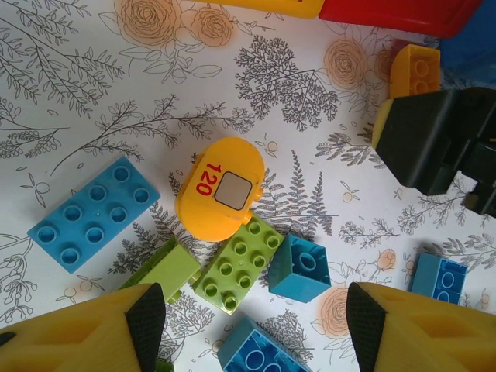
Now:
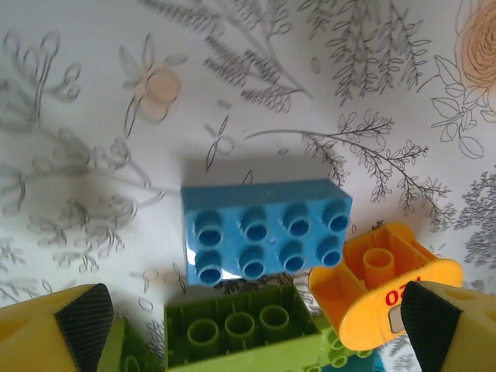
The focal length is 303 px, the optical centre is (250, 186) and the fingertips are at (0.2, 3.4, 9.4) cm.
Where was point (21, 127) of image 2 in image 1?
out of view
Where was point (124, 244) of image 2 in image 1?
[35, 283]
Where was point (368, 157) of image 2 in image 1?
[138, 128]
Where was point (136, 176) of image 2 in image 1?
[8, 240]
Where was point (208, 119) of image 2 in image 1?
[20, 181]
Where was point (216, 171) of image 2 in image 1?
[50, 204]
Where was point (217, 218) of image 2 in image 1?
[46, 223]
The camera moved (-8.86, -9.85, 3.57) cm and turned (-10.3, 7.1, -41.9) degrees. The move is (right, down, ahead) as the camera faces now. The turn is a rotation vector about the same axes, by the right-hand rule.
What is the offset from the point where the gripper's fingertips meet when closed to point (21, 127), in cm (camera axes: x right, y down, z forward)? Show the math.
Match in image 1: out of view, so can't triangulate
Depth by eye: about 9.3 cm
Right of the camera = (x - centre x) * depth / focal length = (21 - 250) * 9.3 / 303 = -7.0 cm
Down from the camera = (y - centre y) * depth / focal length = (127 - 186) * 9.3 / 303 = -1.8 cm
From the fingertips = (right, down, depth) - fingertips = (-7.0, -1.8, 9.3) - (0.2, 3.4, 9.4) = (-7.2, -5.2, -0.1) cm
Would the fingertips close on that exact spot? no
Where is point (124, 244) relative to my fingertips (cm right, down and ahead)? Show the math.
Match in image 1: (35, 283)
Lens distortion: small
Without the rotation = (35, 283) rotated by (10.3, -7.1, 41.9) degrees = (-18, 38)
Parallax in y = 38 - 244 = -206 px
Pixels from centre = 38 - 186 = -148 px
Depth = (focal length * move down - pixels from centre * move ahead) / parallax = (303 * (-9.85) - (-148) * 3.57) / (-206) = (-2984.55 - (-528.36)) / (-206) = -2456.19 / (-206) = 11.9 cm
Right of the camera = (x - centre x) * depth / focal length = (124 - 250) * 11.9 / 303 = -4.9 cm
Down from the camera = (y - centre y) * depth / focal length = (244 - 186) * 11.9 / 303 = 2.3 cm
From the fingertips = (right, down, depth) - fingertips = (-4.9, 2.3, 11.9) - (0.2, 3.4, 9.4) = (-5.1, -1.1, 2.5) cm
Would the fingertips close on that exact spot? no
